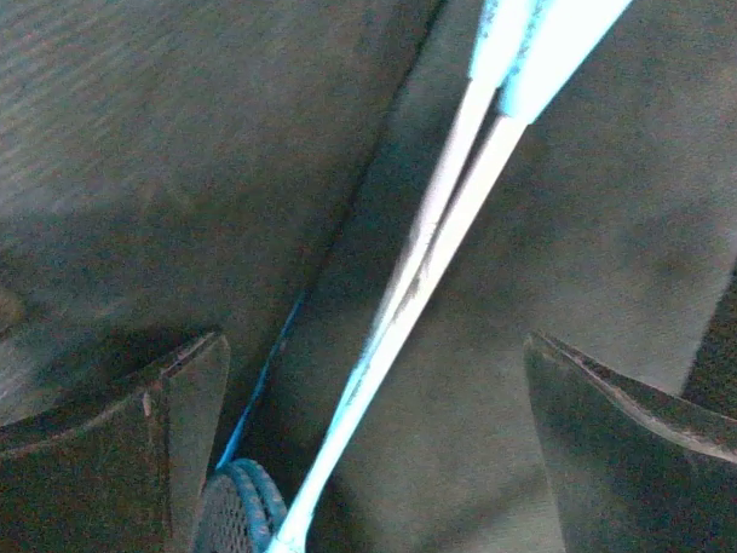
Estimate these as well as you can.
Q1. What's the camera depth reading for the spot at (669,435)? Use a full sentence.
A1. The distance between the camera and the spot at (669,435) comes out to 7.5 cm.

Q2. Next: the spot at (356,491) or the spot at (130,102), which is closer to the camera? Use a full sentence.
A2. Between the spot at (356,491) and the spot at (130,102), the lens is nearest to the spot at (130,102).

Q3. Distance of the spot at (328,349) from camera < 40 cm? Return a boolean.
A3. true

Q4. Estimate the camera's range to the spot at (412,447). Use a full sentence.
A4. The distance from the camera to the spot at (412,447) is 23.3 cm.

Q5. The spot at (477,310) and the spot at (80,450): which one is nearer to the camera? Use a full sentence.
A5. Of the spot at (477,310) and the spot at (80,450), the shallower in depth is the spot at (80,450).

